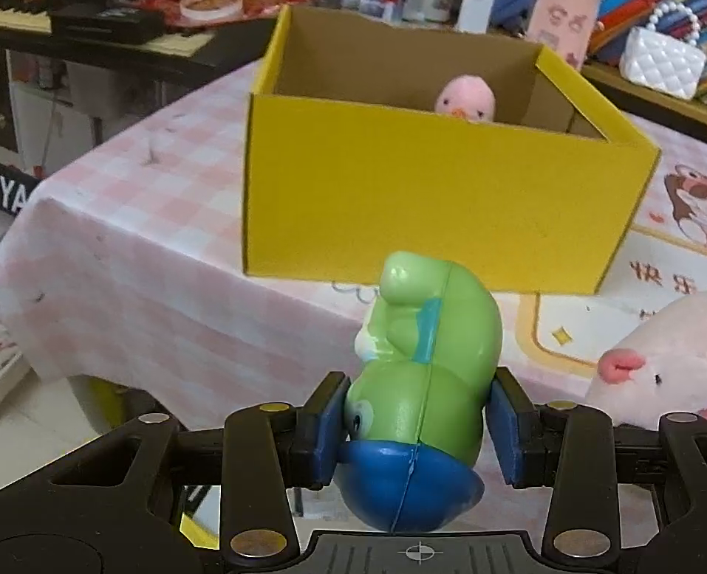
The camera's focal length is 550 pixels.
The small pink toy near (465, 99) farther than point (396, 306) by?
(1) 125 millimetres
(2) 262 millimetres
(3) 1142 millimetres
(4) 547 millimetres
2
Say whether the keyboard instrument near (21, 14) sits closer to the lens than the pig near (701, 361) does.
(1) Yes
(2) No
2
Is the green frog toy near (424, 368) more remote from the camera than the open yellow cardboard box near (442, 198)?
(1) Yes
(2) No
2
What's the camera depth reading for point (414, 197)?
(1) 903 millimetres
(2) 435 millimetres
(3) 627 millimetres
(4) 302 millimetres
4
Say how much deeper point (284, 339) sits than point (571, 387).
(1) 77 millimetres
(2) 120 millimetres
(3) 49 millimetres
3
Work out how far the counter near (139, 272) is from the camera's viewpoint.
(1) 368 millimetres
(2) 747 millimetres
1
